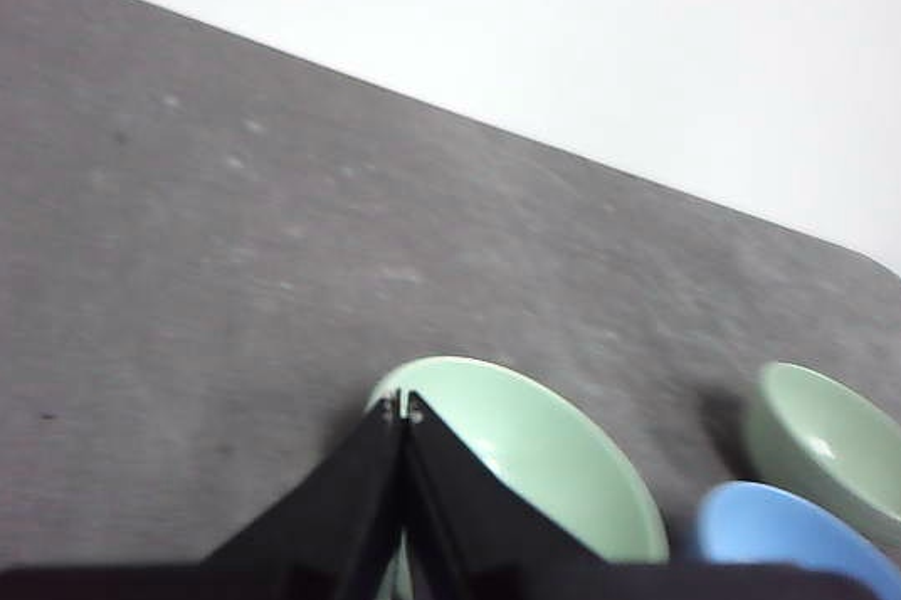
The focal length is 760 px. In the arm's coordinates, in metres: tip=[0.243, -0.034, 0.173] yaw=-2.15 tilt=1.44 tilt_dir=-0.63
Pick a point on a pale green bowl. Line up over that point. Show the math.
Pale green bowl: at (540, 464)
Going straight down, the gripper lands: below the picture
Error right in the picture ≈ 0.134 m
Error up in the picture ≈ 0.180 m
Picture right, in the arm's axes = (cos(yaw), sin(yaw)) = (cos(-2.15), sin(-2.15)) = (-0.547, -0.837)
Picture up, in the arm's axes = (-sin(yaw), cos(yaw)) = (0.837, -0.547)
Move = error right × picture right + error up × picture up = 0.134 × (-0.547, -0.837) + 0.180 × (0.837, -0.547) = (0.077, -0.211) m
Target = tip + move = (0.243, -0.034) + (0.077, -0.211) = (0.320, -0.245) m
Length of the move = √(0.077² + (-0.211)²) = 0.225 m
Already lined up (within 0.02 m)? 0.225 ≥ 0.02, so no
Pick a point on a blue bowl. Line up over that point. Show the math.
Blue bowl: at (802, 548)
Going straight down, the gripper lands: below the picture
Error right in the picture ≈ 0.286 m
Error up in the picture ≈ 0.178 m
Picture right, in the arm's axes = (cos(yaw), sin(yaw)) = (cos(-2.15), sin(-2.15)) = (-0.547, -0.837)
Picture up, in the arm's axes = (-sin(yaw), cos(yaw)) = (0.837, -0.547)
Move = error right × picture right + error up × picture up = 0.286 × (-0.547, -0.837) + 0.178 × (0.837, -0.547) = (-0.007, -0.337) m
Target = tip + move = (0.243, -0.034) + (-0.007, -0.337) = (0.236, -0.371) m
Length of the move = √((-0.007)² + (-0.337)²) = 0.337 m
Already lined up (within 0.02 m)? 0.337 ≥ 0.02, so no
